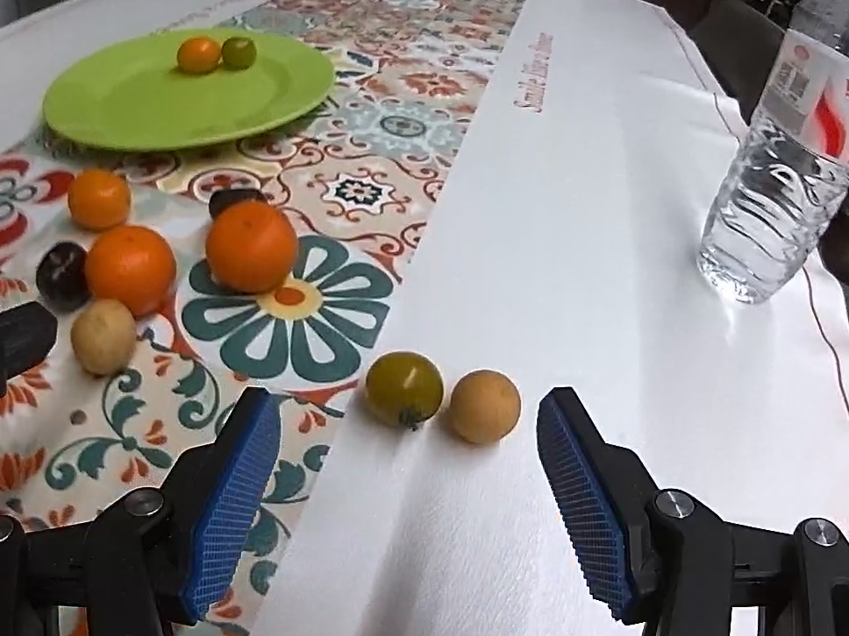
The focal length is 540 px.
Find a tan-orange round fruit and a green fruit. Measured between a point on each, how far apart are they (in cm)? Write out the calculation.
Tan-orange round fruit: at (101, 199), depth ≈ 23.4 cm
Green fruit: at (403, 381), depth ≈ 18.2 cm
Difference across the image ≈ 16.5 cm
Depth difference = 23.4 − 18.2 = 5.2 cm
Straight-line distance = √(difference across the image² + depth difference²) = √(16.5² + 5.2²) = 17.3 cm
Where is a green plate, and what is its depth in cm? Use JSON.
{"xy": [125, 96], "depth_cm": 35.1}
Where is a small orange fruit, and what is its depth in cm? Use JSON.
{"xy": [130, 266], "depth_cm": 19.2}
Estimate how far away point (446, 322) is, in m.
0.235
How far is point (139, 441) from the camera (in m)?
0.167
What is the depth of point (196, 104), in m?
0.353
